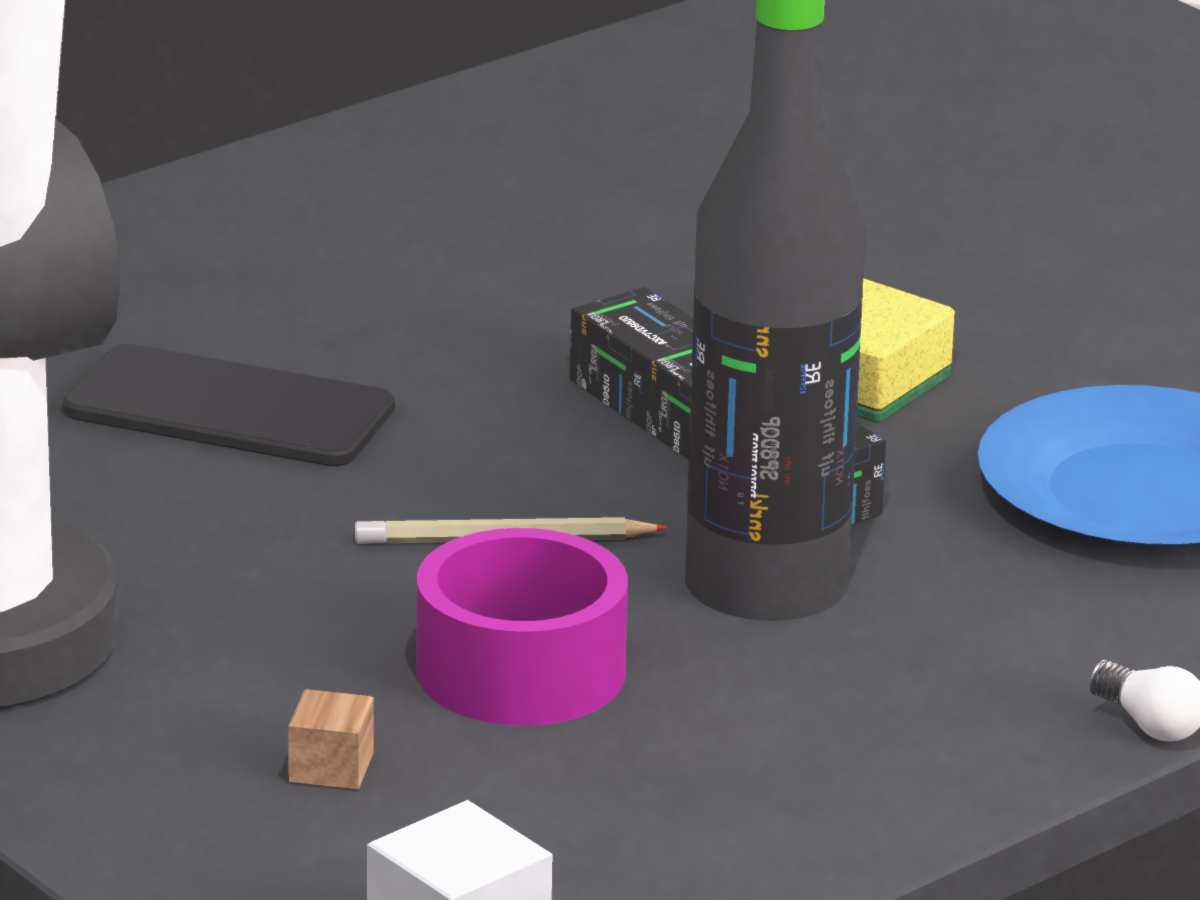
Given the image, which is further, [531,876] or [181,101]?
[181,101]

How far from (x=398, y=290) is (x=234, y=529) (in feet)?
0.872

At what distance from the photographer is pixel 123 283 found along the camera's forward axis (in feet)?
8.776

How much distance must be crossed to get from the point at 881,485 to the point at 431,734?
0.294 metres

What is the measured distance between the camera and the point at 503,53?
4.468m

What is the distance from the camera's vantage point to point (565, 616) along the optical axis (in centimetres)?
228.4

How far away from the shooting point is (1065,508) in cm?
247.2

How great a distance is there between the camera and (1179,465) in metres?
2.514

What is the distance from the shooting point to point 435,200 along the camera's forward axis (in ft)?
9.090

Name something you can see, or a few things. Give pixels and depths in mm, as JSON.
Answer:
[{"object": "pencil", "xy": [467, 527], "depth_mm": 2434}]

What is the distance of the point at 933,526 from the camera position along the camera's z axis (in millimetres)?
2463

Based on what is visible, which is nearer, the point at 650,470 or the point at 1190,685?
the point at 1190,685

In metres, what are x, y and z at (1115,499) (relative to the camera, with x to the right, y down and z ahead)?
(0.246, 0.024, 2.482)

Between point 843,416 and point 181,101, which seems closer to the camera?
point 843,416

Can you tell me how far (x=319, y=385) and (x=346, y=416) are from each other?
0.117 ft

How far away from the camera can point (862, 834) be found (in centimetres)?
222.0

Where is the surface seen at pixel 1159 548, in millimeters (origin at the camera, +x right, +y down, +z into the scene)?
(264, 46, 2448)

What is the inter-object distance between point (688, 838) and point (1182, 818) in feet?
4.039
